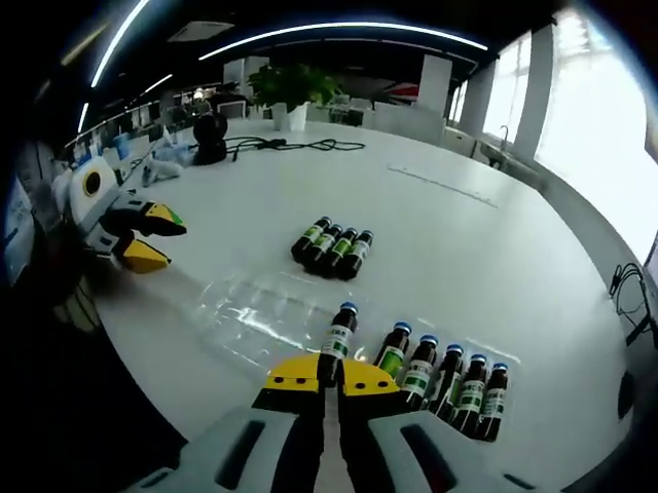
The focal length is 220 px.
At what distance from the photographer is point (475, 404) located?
0.337ft

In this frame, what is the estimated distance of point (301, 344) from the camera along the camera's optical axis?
15.7 cm

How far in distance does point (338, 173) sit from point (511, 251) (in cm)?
36.7

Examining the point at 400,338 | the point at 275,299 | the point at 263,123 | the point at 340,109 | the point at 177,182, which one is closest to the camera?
the point at 400,338

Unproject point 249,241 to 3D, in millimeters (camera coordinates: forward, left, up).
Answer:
(243, 106, 13)

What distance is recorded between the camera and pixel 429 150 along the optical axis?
77.1 cm

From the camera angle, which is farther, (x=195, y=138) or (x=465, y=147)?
(x=465, y=147)

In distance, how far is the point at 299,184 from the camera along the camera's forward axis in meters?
0.374

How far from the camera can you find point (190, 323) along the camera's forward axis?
0.153 meters

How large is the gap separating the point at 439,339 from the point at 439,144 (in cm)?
136.3

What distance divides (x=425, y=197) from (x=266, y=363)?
37.8 centimetres

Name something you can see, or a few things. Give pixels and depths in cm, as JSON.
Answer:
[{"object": "green plant", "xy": [291, 87], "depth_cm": 61.7}, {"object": "very big white table", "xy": [494, 236], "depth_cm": 31.1}]

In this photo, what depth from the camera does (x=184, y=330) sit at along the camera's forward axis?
14.6 cm

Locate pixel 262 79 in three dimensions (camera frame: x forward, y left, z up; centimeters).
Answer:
(59.0, 28.7, 65.7)

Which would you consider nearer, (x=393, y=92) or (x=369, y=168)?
(x=369, y=168)

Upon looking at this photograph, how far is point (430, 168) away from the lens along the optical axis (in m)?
0.546

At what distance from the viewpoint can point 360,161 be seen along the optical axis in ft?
1.671

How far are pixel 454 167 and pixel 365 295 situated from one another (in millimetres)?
649
